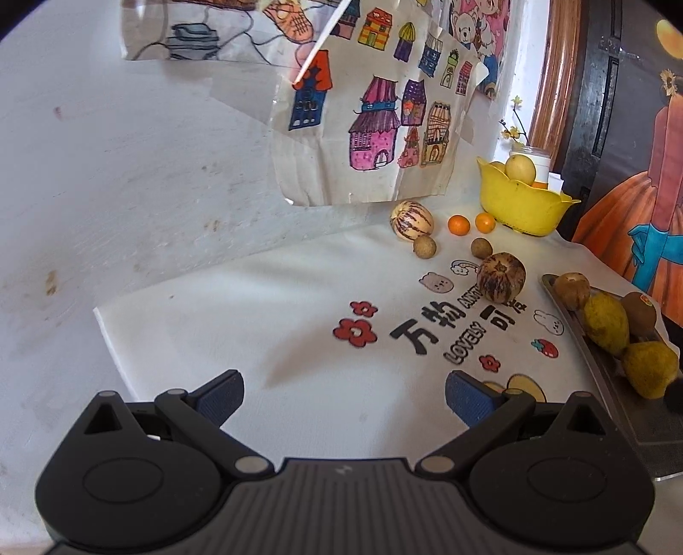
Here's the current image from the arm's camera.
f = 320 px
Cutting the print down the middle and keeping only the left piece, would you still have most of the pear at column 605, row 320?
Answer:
no
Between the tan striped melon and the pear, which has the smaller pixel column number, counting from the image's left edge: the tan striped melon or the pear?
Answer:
the tan striped melon
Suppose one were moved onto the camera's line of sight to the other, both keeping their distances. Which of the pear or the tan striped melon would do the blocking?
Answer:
the pear
